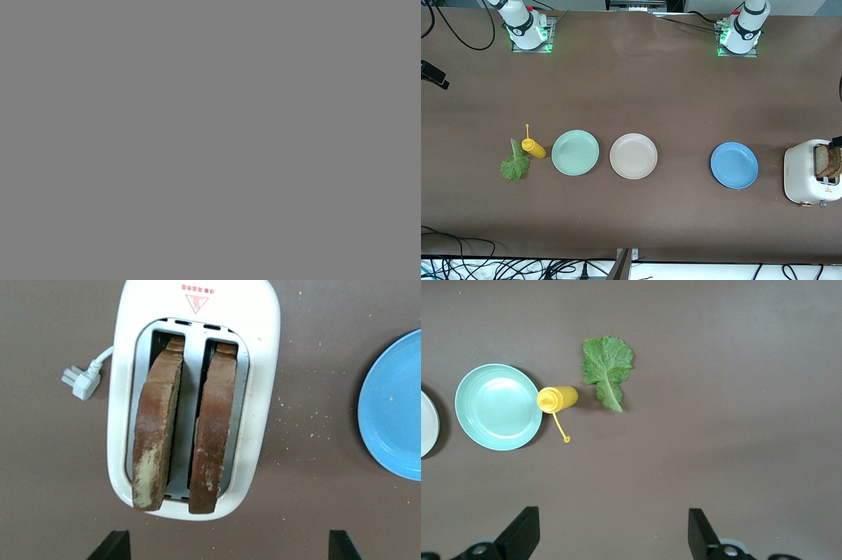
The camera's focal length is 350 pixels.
Q: Give the horizontal offset in the image from the fingertips to the white toaster near column 192, row 381. Answer in a sentence.
A: The off-center distance of the white toaster near column 192, row 381 from the gripper centerline is 38 millimeters left.
Q: Would the gripper still be short of the white toaster near column 192, row 381 after advancing 200 millimeters in the direction it points? Reply YES or NO.
A: NO
Q: Up or down, and how much, to bring the fingers in line with the white toaster near column 192, row 381 in the wrist camera picture? Answer in a sentence.
A: The up/down move of the end effector in its own frame that lines it up with the white toaster near column 192, row 381 is 73 millimeters up.
